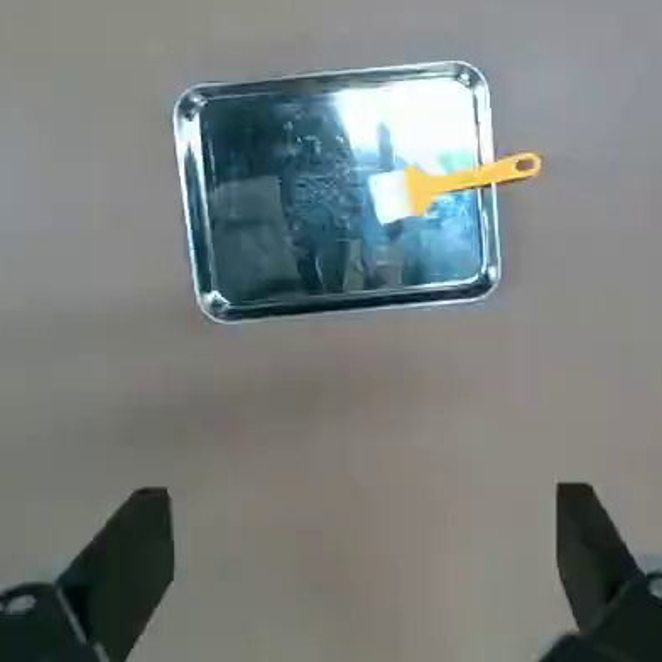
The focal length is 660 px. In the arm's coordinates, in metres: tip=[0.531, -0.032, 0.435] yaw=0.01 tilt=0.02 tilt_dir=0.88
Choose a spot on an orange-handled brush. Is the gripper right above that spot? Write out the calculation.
Orange-handled brush: at (444, 181)
Where the gripper would land: (392, 272)
Gap right in the picture ≈ 0.046 m
Gap up in the picture ≈ 0.080 m
Picture right, in the arm's axes = (cos(yaw), sin(yaw)) = (cos(0.01), sin(0.01)) = (1.000, 0.010)
Picture up, in the arm's axes = (-sin(yaw), cos(yaw)) = (-0.010, 1.000)
Move = gap right · picture right + gap up · picture up = 0.046 · (1.000, 0.010) + 0.080 · (-0.010, 1.000) = (0.045, 0.080) m
Goal = tip + move = (0.531, -0.032) + (0.045, 0.080) = (0.576, 0.048) m
Distance to move = √(0.045² + 0.080²) = 0.092 m
Lined up (within 0.02 m)? 0.092 ≥ 0.02, so no
